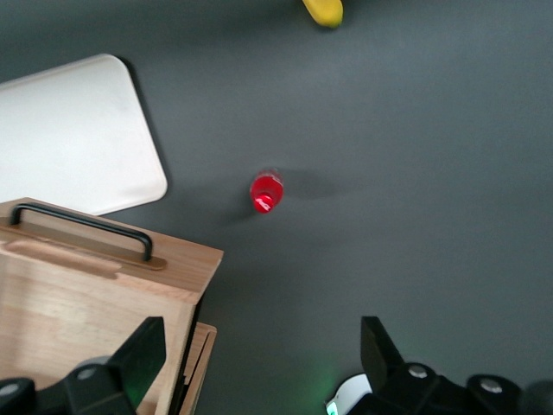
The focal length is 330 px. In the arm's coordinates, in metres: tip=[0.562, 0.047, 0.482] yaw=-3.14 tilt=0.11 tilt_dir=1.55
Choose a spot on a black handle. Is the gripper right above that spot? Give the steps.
Black handle: at (39, 207)
Going straight down, the gripper lands at: (275, 185)
Offset right in the picture ≈ -0.275 m
Offset up in the picture ≈ 0.002 m
Picture right, in the arm's axes = (cos(yaw), sin(yaw)) = (cos(-3.14), sin(-3.14)) = (-1.000, -0.002)
Picture up, in the arm's axes = (-sin(yaw), cos(yaw)) = (0.002, -1.000)
Move = offset right · picture right + offset up · picture up = -0.275 · (-1.000, -0.002) + 0.002 · (0.002, -1.000) = (0.275, -0.001) m
Target = tip + move = (0.562, 0.047) + (0.275, -0.001) = (0.837, 0.046) m
Distance to move = √(0.275² + (-0.001)²) = 0.275 m
Lined up (within 0.02 m)? 0.275 ≥ 0.02, so no
